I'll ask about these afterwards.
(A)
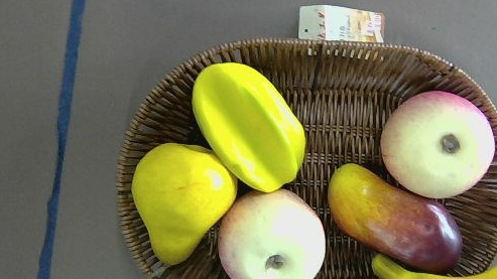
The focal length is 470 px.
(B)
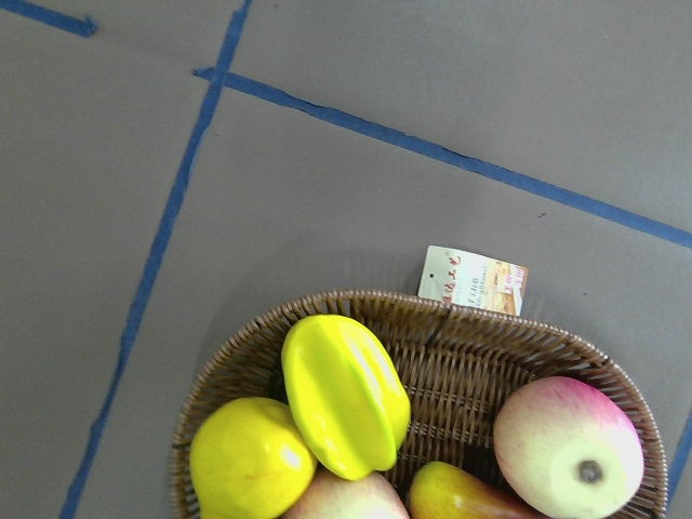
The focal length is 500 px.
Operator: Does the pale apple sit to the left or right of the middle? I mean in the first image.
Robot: Right
